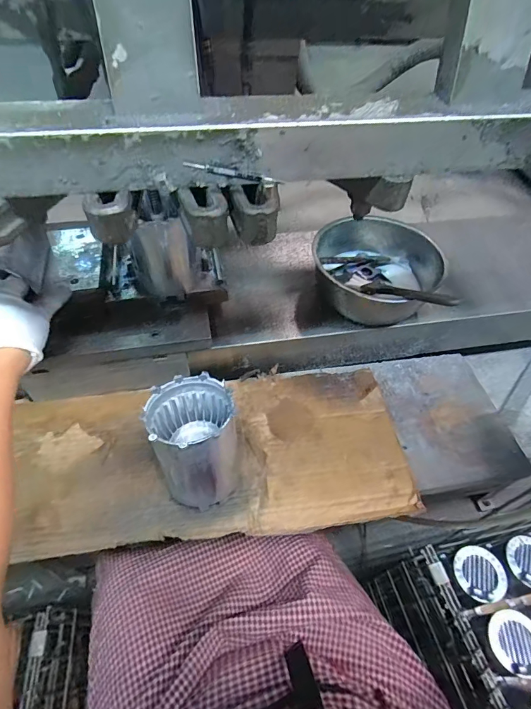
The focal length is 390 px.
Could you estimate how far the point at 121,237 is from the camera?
27.6 cm

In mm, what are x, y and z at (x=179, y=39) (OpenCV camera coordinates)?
(-53, -191, 238)

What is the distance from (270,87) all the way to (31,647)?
1.03 metres

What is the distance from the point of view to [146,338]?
0.49 m

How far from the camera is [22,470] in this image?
1.578 ft

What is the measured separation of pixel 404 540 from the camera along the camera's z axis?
1115 millimetres

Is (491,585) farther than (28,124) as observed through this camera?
Yes

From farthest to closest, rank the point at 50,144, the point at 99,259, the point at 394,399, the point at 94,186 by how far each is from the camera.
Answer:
the point at 394,399 → the point at 99,259 → the point at 94,186 → the point at 50,144

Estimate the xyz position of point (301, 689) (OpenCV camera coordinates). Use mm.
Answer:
(36, 333, 389)

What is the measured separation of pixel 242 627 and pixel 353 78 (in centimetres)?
110.9

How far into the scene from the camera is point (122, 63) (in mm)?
240

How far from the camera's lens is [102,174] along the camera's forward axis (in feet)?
0.86

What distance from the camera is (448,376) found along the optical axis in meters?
0.59

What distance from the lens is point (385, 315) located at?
1.821ft

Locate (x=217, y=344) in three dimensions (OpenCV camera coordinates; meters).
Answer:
(-0.070, -0.014, 0.571)

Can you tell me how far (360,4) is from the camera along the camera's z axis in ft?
1.63

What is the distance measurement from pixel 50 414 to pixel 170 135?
0.42 metres

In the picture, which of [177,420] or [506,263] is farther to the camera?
[506,263]

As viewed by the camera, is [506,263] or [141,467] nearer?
[141,467]

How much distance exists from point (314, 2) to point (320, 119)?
14.60 inches

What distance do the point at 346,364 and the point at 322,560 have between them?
0.972 ft

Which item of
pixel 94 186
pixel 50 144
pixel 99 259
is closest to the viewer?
pixel 50 144

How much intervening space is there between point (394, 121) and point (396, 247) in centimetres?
38.9
